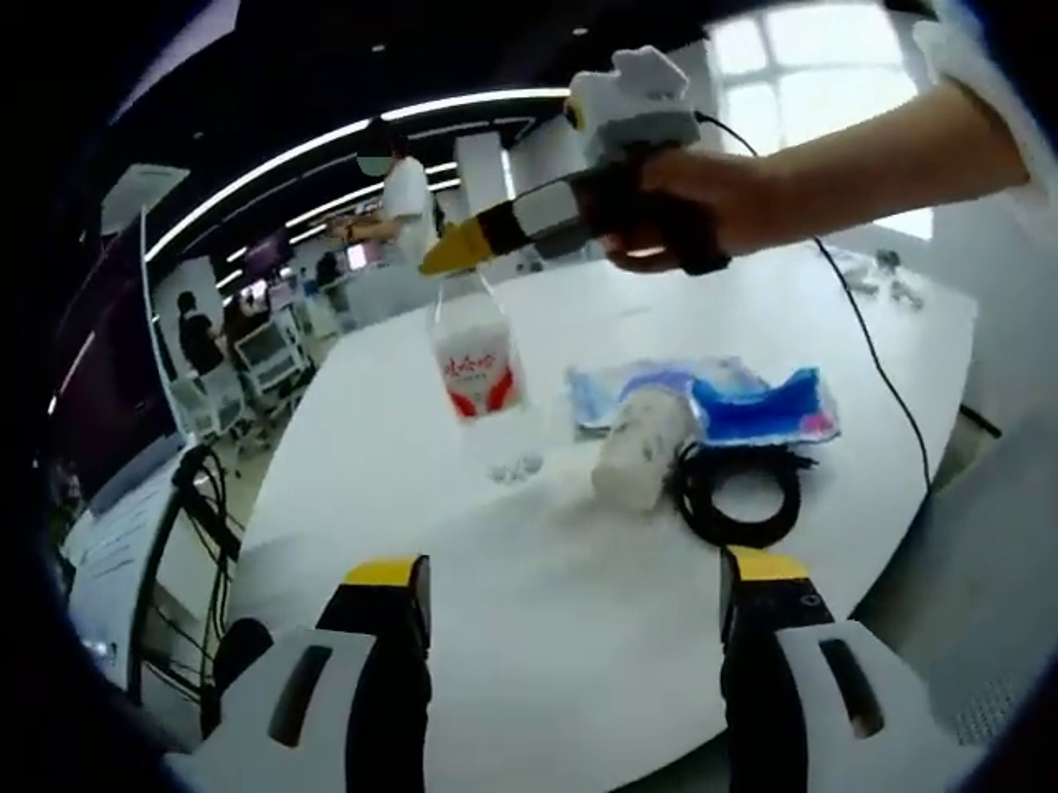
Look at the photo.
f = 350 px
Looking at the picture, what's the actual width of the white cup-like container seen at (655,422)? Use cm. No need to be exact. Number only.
5

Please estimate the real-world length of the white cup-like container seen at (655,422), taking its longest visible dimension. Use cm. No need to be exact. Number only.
10

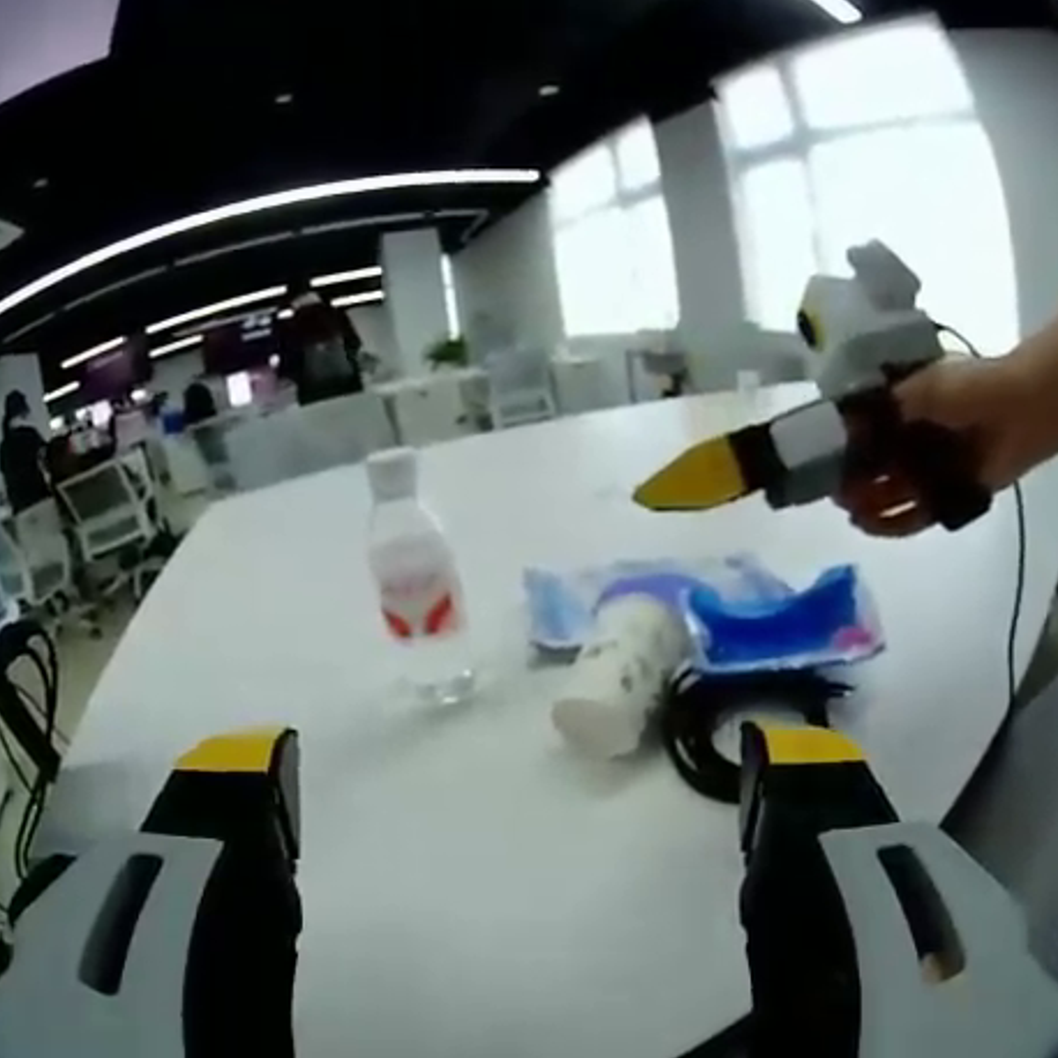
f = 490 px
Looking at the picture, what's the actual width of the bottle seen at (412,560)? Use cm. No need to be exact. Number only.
5

